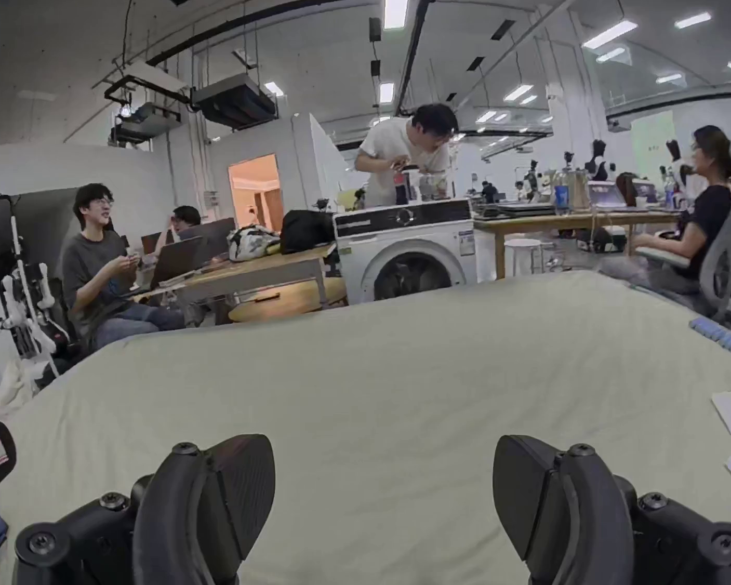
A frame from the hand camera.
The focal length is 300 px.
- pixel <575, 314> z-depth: 22.7 in.
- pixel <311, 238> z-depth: 45.5 in.
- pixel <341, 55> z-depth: 242.1 in.
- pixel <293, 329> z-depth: 32.5 in.
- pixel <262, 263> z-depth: 42.7 in.
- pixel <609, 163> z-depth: 103.3 in.
